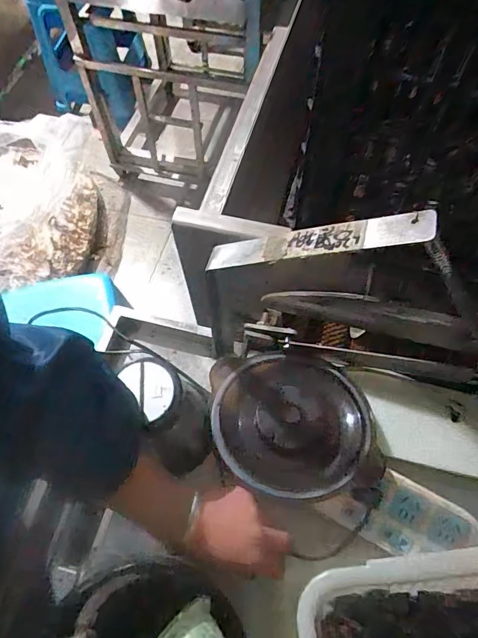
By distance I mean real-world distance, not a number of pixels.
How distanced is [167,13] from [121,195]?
630mm

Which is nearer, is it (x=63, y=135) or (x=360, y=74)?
(x=360, y=74)

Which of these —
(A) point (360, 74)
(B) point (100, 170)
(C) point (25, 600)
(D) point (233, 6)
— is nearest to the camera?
(C) point (25, 600)

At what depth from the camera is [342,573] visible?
1.183 ft

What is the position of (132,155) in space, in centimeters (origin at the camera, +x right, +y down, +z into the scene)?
(-40.7, -62.7, 163.3)

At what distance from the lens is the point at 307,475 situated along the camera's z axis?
1.393 feet

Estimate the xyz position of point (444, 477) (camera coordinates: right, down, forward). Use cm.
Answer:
(24.2, 18.7, 50.1)

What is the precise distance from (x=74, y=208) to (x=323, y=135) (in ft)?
3.491

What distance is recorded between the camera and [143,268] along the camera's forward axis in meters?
1.534

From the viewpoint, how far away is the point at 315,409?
0.473m

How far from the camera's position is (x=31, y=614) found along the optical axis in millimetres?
428

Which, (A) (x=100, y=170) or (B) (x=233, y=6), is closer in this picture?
(B) (x=233, y=6)

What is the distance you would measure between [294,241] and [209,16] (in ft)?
3.865

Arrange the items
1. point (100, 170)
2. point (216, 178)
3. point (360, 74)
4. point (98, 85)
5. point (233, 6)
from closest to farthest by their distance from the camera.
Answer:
point (360, 74) < point (216, 178) < point (233, 6) < point (98, 85) < point (100, 170)

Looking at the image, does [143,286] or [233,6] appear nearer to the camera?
[233,6]

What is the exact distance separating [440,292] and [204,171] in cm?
125.1

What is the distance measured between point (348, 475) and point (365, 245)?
238 mm

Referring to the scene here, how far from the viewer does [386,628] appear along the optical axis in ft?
1.221

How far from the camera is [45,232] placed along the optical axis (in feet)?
4.459

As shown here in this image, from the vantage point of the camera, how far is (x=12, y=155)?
1.570 meters

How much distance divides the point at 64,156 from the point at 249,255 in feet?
4.811

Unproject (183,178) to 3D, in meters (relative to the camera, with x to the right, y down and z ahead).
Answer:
(-0.216, -0.542, 1.643)

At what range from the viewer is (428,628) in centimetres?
39.1
